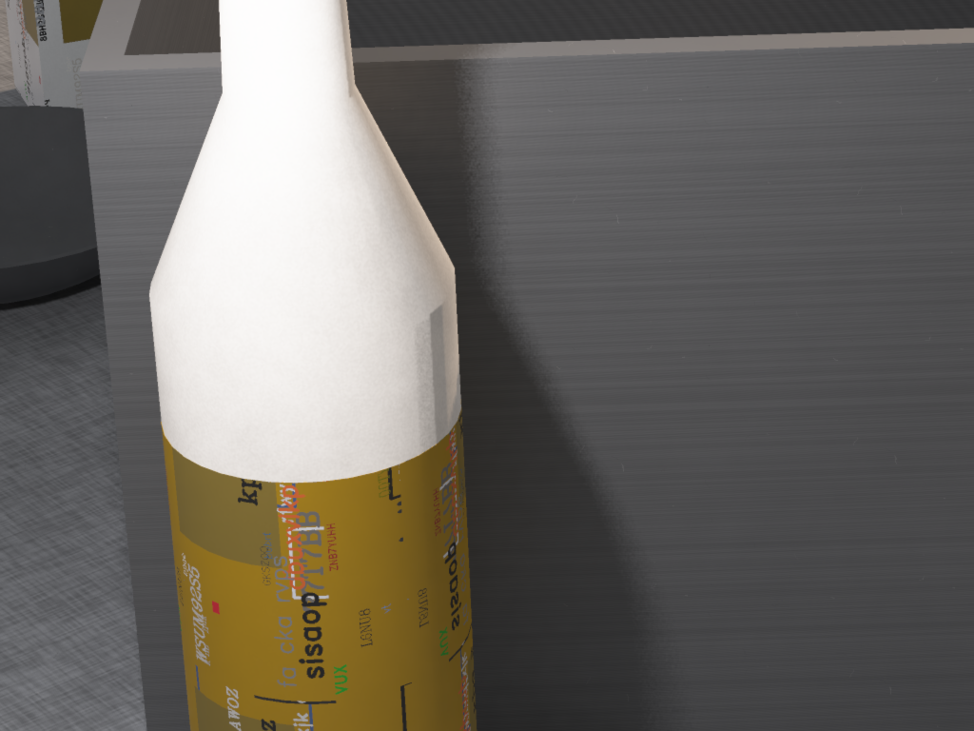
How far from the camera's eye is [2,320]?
1207mm

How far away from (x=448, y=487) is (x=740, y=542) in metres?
0.13

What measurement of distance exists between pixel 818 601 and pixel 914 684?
0.04 metres

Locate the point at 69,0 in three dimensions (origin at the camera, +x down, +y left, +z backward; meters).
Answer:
(-0.154, 0.176, -1.343)

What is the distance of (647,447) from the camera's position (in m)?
0.88

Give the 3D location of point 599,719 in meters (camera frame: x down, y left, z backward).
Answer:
(0.102, -0.033, -0.920)

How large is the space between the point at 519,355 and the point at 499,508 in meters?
0.05

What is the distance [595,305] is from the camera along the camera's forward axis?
2.823ft

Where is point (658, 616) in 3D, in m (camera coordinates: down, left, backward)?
(0.071, -0.049, -0.905)

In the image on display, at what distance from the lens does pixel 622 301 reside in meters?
0.86

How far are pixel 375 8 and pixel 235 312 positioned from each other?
0.49 m

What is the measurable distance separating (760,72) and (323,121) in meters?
0.13

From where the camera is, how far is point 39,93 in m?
1.37

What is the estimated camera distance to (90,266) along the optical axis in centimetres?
119.3

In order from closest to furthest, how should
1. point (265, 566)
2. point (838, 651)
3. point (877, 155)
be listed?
point (265, 566) → point (877, 155) → point (838, 651)

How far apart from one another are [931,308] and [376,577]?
0.580 ft

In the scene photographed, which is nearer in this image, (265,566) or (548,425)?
(265,566)

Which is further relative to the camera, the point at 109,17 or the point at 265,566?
the point at 109,17

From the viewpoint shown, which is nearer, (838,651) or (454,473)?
(454,473)

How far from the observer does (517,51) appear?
2.729 feet

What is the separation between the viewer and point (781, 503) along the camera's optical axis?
88.8 centimetres

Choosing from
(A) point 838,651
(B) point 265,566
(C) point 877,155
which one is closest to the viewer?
(B) point 265,566

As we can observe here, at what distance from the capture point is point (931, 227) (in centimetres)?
84.9
